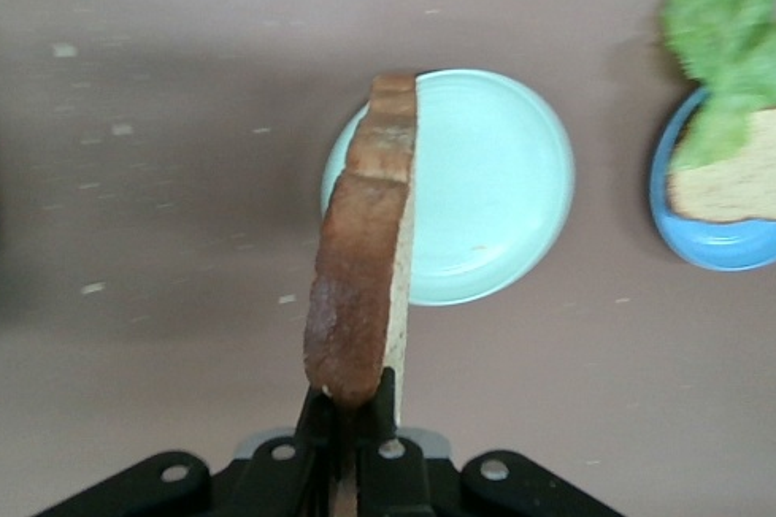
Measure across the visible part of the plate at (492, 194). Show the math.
Real span ~ 18.9 cm
Edge pixels: (490, 293), (497, 74)
Span in pixels = sqrt((497 - 490)**2 + (293 - 74)**2) = 219 px
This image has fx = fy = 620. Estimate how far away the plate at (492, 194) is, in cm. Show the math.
Depth = focal length * real span / span in pixels = 620 * 18.9 / 219 = 53.5 cm
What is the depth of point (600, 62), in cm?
50.5
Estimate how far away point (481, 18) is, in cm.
47.5
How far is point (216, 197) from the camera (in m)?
0.48
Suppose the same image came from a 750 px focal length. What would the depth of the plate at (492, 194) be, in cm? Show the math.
Depth = focal length * real span / span in pixels = 750 * 18.9 / 219 = 64.7 cm
